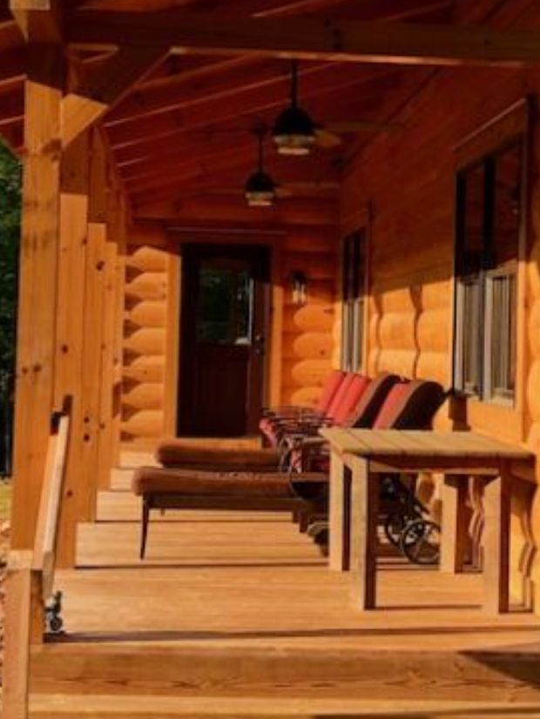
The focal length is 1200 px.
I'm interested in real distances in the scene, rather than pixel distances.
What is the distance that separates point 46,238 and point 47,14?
0.83 metres

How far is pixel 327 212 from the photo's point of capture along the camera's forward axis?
1265 centimetres

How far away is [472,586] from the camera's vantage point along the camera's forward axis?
19.4 ft

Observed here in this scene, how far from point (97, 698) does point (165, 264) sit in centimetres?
842

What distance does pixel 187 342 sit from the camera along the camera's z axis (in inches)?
512

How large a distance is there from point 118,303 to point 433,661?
25.0 feet

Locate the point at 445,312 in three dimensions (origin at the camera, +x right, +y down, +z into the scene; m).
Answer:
(1.08, -0.29, 7.34)

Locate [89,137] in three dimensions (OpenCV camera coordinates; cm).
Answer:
(-94, -116, 623)

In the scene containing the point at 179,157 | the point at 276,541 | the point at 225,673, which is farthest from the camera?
the point at 179,157

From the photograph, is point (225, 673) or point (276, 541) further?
point (276, 541)

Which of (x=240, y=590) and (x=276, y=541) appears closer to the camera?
(x=240, y=590)

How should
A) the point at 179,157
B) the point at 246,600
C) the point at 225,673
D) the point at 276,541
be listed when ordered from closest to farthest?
the point at 225,673
the point at 246,600
the point at 276,541
the point at 179,157

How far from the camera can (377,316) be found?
9906 millimetres

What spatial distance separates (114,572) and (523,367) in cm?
222

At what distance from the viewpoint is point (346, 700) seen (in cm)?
452

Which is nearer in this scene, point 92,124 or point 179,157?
point 92,124

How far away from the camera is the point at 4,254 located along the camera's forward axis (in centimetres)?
2452

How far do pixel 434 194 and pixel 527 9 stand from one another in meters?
2.15

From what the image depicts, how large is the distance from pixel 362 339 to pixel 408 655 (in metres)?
6.31

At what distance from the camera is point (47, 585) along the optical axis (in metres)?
4.35

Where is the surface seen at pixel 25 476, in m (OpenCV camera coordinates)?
(-0.93, 0.45, 4.65)

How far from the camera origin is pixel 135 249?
1261 centimetres

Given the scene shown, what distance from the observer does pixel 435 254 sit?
7.64 m
